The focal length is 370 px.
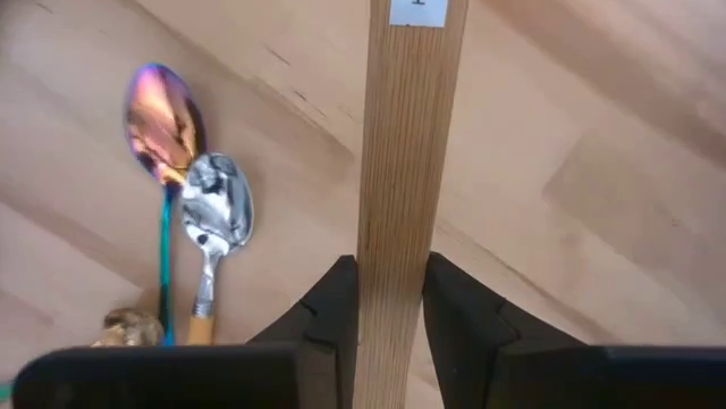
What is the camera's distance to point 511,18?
209 millimetres

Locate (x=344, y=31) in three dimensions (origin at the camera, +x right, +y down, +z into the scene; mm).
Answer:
(-9, -98, 207)

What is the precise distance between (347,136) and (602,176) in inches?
6.23

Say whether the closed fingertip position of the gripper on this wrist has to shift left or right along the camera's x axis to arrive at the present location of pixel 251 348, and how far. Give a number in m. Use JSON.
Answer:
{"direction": "left", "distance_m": 0.021}

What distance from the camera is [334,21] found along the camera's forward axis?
206 mm

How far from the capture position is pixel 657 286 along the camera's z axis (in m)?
0.236

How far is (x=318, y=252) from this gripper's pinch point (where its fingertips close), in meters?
0.120

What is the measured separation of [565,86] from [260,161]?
7.28 inches

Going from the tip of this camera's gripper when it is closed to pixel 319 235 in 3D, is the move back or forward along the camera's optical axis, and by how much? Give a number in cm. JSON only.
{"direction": "forward", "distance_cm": 11.3}

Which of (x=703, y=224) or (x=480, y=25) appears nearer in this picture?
(x=480, y=25)

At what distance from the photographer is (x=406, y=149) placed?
0.091 metres

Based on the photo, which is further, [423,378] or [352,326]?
[423,378]

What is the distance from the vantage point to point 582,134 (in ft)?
0.722

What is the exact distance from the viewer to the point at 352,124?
0.214 meters

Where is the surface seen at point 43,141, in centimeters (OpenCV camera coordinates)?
(-18.0, -3.7, 20.8)

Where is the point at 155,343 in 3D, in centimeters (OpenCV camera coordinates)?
(-12.0, 8.1, 21.5)

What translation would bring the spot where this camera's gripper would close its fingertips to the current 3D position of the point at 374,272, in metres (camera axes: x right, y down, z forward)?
(-0.006, 0.000, -0.007)

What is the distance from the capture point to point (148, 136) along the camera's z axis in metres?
0.190

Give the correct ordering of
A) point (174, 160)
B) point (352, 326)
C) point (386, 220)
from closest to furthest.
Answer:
point (352, 326) → point (386, 220) → point (174, 160)

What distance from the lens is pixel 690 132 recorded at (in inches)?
8.76

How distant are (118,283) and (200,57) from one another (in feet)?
0.468

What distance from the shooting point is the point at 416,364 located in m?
0.234

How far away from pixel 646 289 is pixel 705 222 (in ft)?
0.181

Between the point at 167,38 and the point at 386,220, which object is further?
the point at 167,38

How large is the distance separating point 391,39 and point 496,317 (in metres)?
0.062

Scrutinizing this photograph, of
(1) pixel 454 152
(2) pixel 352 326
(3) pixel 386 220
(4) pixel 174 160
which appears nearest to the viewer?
(2) pixel 352 326
